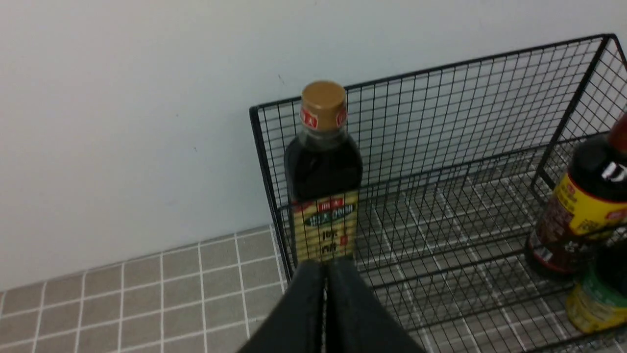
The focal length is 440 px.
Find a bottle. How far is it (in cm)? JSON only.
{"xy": [323, 158], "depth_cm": 34.5}
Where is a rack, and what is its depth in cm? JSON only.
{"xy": [469, 128], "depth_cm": 52.5}
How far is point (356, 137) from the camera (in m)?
0.485
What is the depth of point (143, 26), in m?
0.335
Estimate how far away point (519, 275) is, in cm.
53.2
